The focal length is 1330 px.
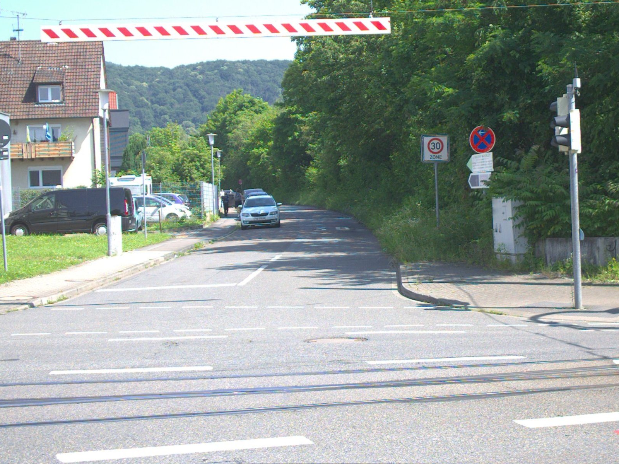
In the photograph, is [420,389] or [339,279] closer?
[420,389]

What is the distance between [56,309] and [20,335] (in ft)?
12.4

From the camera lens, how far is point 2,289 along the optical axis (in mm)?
23978

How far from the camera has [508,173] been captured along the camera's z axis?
95.2ft

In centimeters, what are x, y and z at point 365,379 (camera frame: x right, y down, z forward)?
(46, 122, 1098)

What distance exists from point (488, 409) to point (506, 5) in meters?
19.6

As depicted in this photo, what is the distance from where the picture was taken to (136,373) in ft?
40.1

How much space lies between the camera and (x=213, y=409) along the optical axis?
378 inches

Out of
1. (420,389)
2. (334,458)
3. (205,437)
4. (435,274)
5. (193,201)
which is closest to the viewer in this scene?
(334,458)

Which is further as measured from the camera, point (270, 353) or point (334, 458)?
point (270, 353)

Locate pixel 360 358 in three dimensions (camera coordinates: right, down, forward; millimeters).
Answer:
(507, 1257, 13247)

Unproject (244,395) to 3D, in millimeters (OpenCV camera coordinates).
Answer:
(-503, 1263, 10325)

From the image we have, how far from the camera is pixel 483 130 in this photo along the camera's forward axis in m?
28.3

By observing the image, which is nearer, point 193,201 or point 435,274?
point 435,274

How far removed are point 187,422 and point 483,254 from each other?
18.8 meters

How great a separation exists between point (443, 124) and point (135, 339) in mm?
21509

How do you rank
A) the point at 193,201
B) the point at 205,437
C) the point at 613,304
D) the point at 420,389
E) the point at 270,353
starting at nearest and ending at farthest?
the point at 205,437 < the point at 420,389 < the point at 270,353 < the point at 613,304 < the point at 193,201

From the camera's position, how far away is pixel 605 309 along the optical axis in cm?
1939

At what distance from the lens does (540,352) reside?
529 inches

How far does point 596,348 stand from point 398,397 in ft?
14.4

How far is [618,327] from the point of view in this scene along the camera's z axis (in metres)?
17.4

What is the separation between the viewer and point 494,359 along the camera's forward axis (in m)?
12.7

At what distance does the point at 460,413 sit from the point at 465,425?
0.68 meters
